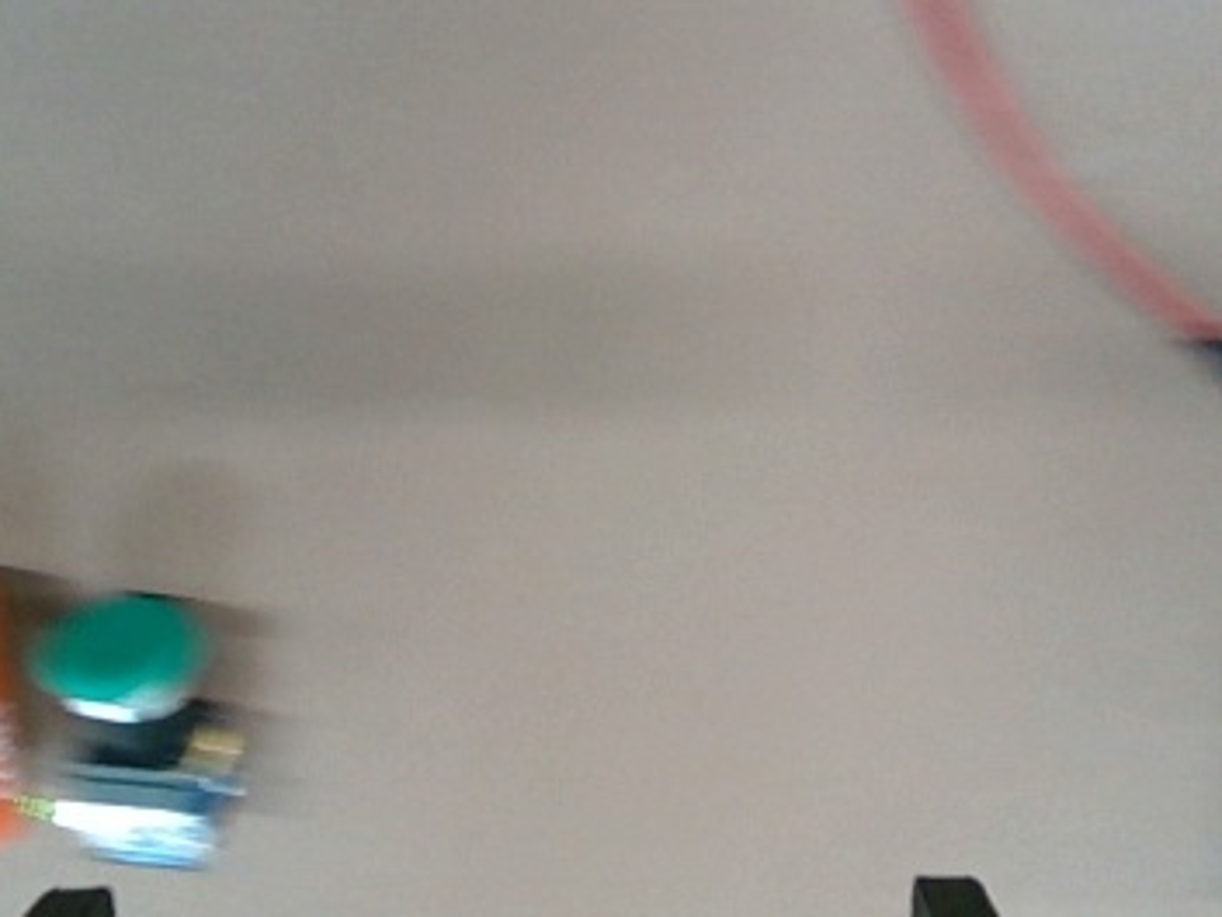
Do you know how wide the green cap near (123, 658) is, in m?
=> 0.043
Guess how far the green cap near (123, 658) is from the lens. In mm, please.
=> 360
